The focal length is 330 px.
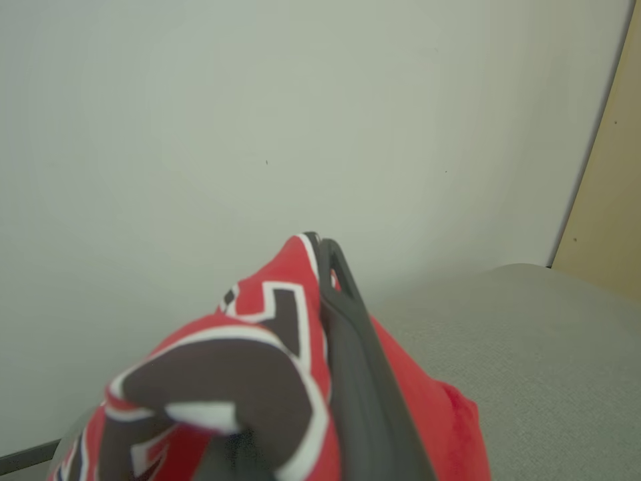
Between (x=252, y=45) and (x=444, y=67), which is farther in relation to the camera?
(x=444, y=67)

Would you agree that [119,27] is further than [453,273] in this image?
No

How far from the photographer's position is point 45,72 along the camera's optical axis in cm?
47.3

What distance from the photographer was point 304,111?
670 millimetres

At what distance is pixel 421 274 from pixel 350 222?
0.333 meters

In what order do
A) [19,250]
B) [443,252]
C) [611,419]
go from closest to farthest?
[611,419]
[19,250]
[443,252]

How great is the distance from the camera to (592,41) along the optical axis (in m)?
0.851

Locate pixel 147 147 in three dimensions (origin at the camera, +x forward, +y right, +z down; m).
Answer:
(0.568, -0.301, -0.162)

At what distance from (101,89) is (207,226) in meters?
0.282

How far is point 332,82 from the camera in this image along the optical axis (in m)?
0.675

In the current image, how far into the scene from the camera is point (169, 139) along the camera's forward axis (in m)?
0.580

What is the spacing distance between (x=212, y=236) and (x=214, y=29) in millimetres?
363

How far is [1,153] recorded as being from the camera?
477 mm

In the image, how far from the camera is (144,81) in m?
0.537

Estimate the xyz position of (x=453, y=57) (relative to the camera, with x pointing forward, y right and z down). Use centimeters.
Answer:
(77.8, 29.5, -40.5)

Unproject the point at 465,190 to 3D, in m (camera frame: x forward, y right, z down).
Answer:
(0.961, 0.404, -0.140)

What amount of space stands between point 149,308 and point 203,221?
222 mm

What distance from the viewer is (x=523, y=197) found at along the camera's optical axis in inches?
41.90

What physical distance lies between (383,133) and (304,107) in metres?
0.205

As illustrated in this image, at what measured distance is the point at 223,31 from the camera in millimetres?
561

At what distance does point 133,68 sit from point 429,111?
61.8 cm

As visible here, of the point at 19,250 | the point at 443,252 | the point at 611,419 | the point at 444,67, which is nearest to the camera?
the point at 611,419

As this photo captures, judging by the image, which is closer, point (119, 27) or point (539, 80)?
point (119, 27)
